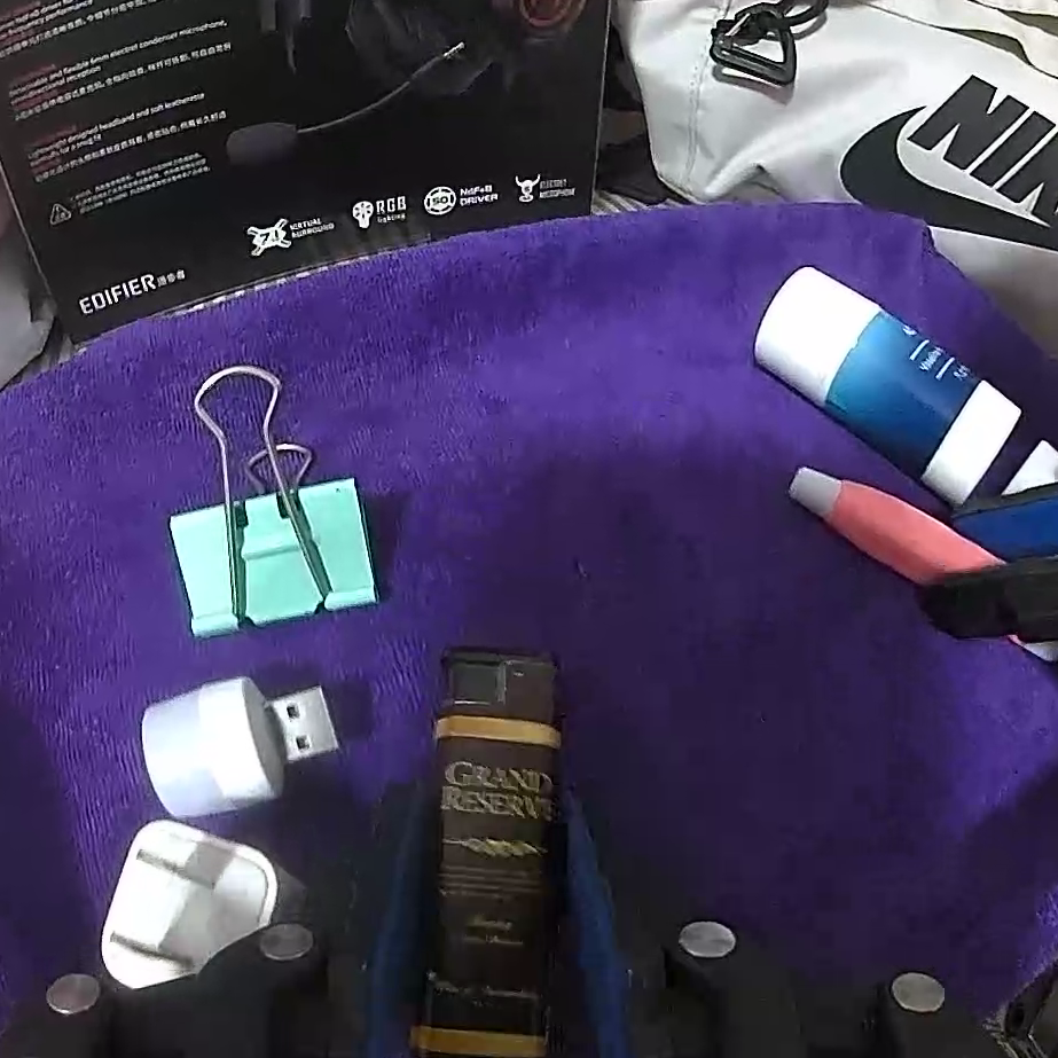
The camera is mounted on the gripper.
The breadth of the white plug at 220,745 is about 22 mm.
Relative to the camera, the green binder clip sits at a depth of 142 mm.
